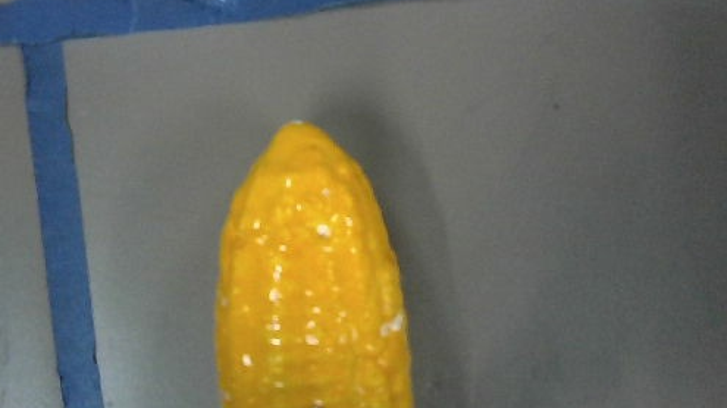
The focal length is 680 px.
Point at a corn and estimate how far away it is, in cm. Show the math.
Position in the image: (313, 350)
Endpoints: (220, 380), (409, 360)
Apparent span = √((409 - 220)² + (380 - 360)²) = 190 px
Actual span ≈ 3.8 cm
Depth = focal length · actual span / apparent span = 680 · 3.8 / 190 = 13.6 cm
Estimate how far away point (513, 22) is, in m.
0.15
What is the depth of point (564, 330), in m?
0.16
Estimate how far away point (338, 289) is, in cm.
13.2
